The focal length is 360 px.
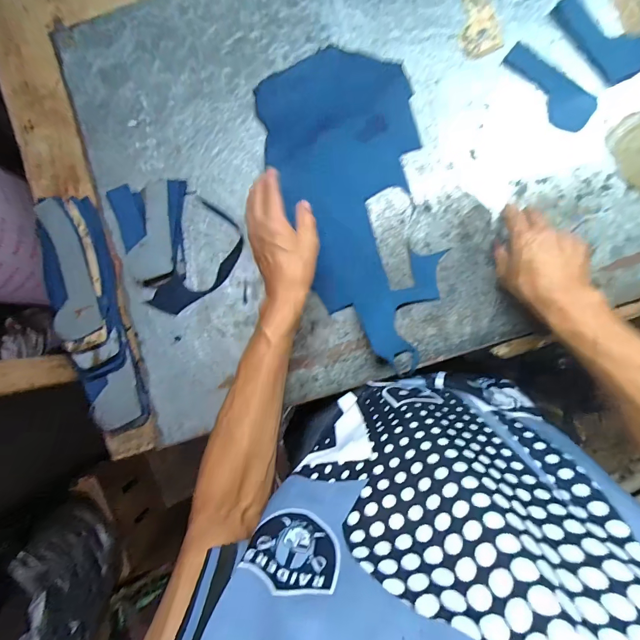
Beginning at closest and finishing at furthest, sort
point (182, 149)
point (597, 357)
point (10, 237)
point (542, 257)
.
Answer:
1. point (597, 357)
2. point (542, 257)
3. point (182, 149)
4. point (10, 237)

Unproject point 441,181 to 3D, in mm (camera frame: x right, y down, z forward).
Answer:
(166, -189, 487)

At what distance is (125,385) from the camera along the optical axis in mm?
485

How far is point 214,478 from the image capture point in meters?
0.331

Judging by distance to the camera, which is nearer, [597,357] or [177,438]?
[597,357]

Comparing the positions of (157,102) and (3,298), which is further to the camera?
(3,298)

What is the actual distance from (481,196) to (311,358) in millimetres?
316

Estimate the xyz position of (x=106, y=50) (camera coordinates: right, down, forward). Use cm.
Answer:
(-30.4, -38.3, 50.8)

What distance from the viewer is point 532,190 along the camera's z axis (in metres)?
0.473

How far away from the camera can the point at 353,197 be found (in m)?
0.498

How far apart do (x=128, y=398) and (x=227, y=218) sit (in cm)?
28.3

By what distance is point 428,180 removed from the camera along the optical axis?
488mm

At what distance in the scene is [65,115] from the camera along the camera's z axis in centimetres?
51.9

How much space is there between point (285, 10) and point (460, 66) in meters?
0.261

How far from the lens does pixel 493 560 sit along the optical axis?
197 millimetres

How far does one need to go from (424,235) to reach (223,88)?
0.356 metres

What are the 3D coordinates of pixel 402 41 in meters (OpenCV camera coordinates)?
(0.115, -0.386, 0.494)

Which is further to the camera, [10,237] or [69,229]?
[10,237]

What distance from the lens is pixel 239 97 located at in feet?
1.667

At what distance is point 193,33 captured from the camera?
1.676 feet

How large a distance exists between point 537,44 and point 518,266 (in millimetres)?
332

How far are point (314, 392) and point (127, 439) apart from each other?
26.8 centimetres

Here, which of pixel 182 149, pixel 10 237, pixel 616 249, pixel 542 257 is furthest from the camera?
pixel 10 237
